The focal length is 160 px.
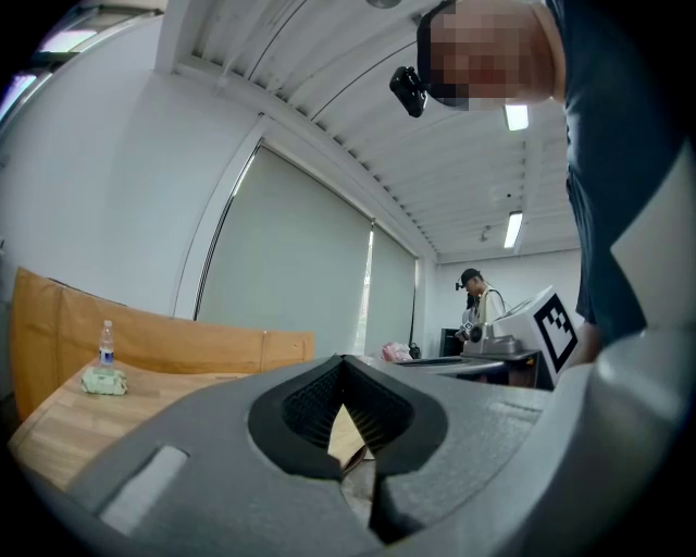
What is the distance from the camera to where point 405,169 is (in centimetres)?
183.4

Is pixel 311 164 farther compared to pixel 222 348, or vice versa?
pixel 311 164

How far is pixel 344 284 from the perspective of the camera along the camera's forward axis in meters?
1.89

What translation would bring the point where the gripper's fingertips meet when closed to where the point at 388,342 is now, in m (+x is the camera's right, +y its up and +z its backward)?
(0.663, -1.002, -2.420)

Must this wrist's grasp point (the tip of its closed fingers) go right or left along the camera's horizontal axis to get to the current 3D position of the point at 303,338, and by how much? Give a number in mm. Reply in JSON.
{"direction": "left", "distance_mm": 336}

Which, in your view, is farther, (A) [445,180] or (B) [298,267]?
(A) [445,180]

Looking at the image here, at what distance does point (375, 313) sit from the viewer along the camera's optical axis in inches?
90.72

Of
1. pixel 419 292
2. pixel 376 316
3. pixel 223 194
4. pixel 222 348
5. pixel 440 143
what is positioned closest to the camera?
pixel 222 348

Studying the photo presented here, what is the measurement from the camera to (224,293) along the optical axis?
0.98m

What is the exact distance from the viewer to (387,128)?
1.35 metres

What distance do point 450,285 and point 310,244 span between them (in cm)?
370.4

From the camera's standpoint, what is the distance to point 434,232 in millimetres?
3122

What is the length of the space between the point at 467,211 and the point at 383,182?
156.3cm

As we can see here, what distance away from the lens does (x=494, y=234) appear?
2703 mm

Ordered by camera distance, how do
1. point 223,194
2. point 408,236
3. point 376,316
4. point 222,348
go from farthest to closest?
point 408,236 > point 376,316 > point 223,194 > point 222,348

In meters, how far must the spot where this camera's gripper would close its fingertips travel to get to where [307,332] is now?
1.19

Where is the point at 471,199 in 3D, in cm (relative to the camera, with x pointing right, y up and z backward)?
(192.4, 121.5, -205.4)

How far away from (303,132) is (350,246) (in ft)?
4.49

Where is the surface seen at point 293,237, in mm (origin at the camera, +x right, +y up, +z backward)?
(-503, 369, -1449)

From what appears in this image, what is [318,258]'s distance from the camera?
1.65 m

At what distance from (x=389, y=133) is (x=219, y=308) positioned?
2.25 metres

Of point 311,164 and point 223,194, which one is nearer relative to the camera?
point 223,194

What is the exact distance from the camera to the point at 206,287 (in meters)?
0.89

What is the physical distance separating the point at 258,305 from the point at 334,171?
1.62 metres

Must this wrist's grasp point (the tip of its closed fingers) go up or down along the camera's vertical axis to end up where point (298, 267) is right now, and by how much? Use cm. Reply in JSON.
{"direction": "up", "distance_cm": 15.0}

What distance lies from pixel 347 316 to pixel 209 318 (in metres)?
1.36

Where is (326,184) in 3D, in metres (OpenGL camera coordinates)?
(-0.247, 1.110, -1.789)
